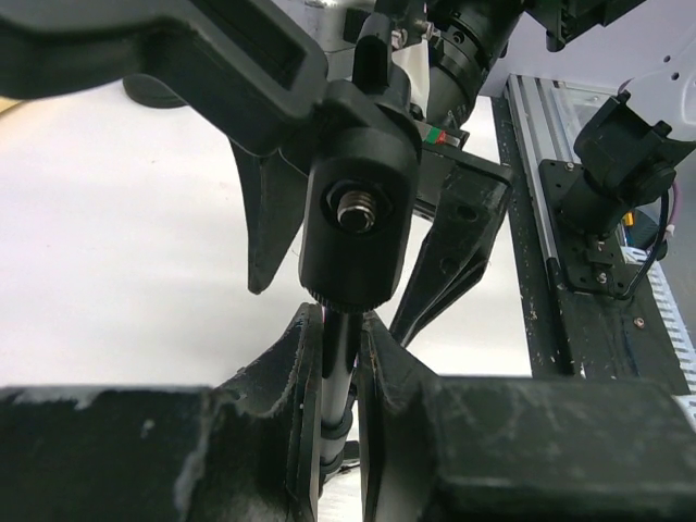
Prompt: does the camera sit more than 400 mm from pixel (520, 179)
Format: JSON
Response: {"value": true}

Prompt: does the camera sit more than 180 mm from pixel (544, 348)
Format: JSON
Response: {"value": true}

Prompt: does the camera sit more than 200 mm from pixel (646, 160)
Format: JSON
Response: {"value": true}

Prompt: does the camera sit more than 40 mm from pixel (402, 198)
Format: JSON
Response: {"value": true}

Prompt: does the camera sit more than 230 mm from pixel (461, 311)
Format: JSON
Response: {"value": true}

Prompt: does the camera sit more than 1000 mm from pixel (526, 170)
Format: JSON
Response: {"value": false}

